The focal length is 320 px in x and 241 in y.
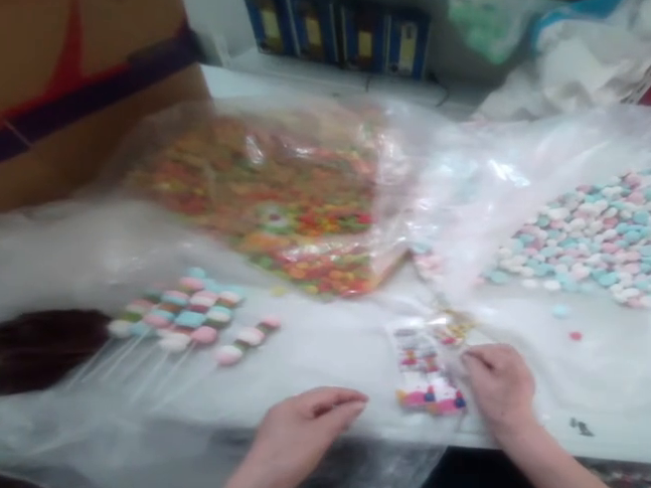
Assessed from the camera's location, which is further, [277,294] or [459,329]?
[277,294]

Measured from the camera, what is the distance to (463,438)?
29.3 centimetres

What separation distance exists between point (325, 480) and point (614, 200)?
28.14 inches

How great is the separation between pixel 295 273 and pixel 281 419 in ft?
0.924

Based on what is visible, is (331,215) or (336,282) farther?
(331,215)

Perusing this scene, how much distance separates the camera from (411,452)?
279 mm

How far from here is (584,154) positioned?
426 mm

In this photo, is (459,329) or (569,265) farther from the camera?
(569,265)

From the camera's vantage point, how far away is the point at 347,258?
498 mm

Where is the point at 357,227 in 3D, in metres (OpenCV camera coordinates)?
(0.057, -0.035, 0.569)

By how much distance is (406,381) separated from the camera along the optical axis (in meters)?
0.360

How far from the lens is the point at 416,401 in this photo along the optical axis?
1.101ft

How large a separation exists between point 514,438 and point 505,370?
86mm

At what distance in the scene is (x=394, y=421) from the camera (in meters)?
0.321

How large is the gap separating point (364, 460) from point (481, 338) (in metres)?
0.248

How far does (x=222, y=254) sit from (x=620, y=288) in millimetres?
662

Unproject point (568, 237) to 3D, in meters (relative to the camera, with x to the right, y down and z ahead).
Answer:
(0.443, -0.027, 0.511)

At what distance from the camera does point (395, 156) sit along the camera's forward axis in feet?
1.999

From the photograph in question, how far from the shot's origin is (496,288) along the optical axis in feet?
1.508

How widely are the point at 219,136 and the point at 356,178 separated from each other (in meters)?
0.246

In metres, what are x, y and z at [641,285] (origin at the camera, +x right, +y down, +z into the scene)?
(0.539, 0.081, 0.421)
